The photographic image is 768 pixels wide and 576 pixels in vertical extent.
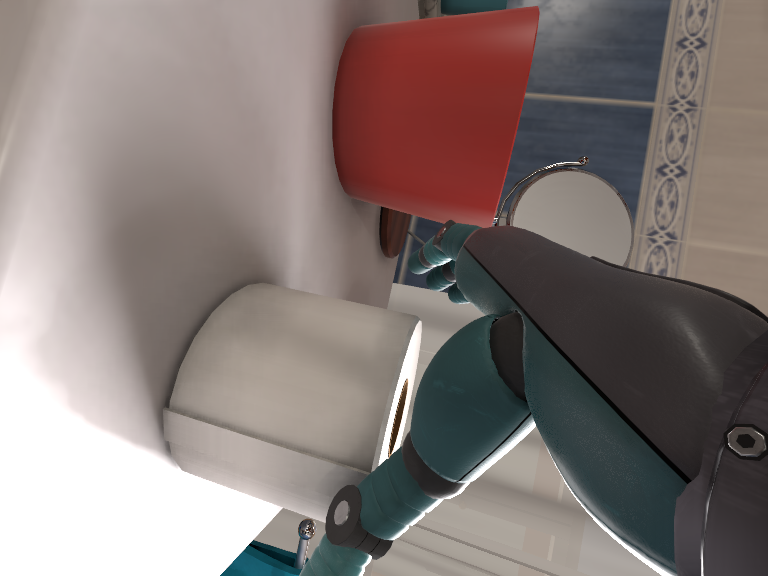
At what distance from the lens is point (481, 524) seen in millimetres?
3812

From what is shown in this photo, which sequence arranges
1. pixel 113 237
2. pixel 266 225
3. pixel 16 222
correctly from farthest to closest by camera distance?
pixel 266 225 → pixel 113 237 → pixel 16 222

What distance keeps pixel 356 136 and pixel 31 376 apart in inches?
8.82

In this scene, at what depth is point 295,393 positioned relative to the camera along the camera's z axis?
0.144 metres

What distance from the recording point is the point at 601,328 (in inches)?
2.37

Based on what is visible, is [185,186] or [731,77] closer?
[185,186]

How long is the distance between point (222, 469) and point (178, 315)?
0.233 ft

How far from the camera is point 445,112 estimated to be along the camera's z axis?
0.227 metres

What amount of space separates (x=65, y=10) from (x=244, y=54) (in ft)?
0.249

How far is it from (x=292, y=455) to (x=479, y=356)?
3.82 inches

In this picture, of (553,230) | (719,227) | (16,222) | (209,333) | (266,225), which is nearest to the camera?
(16,222)

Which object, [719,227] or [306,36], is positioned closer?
[306,36]

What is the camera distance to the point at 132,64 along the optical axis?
11.1 centimetres

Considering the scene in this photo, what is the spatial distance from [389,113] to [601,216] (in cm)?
36.1

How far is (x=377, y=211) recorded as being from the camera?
43.0cm

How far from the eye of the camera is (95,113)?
0.103 metres

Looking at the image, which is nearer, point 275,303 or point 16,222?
point 16,222

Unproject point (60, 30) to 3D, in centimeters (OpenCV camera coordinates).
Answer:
(-8.6, -6.9, 9.2)

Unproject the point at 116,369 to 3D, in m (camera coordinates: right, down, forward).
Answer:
(-0.098, 0.030, 0.126)

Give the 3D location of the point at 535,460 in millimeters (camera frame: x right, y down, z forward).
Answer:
(1668, 1899, 3787)

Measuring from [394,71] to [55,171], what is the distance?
207mm

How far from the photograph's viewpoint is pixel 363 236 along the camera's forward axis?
393 millimetres

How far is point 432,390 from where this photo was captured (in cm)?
9.0
